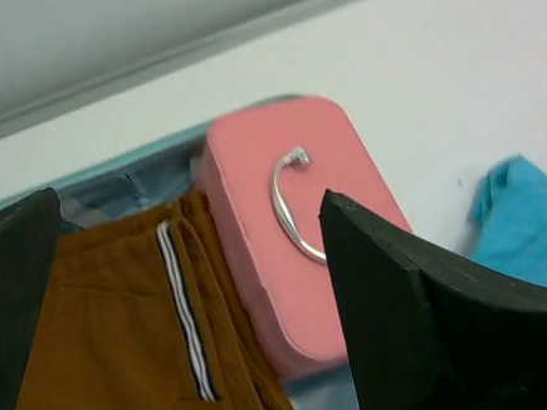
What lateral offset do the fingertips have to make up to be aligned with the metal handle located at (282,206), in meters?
0.058 meters right
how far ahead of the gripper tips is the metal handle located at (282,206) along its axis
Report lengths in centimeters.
about 10.6 centimeters
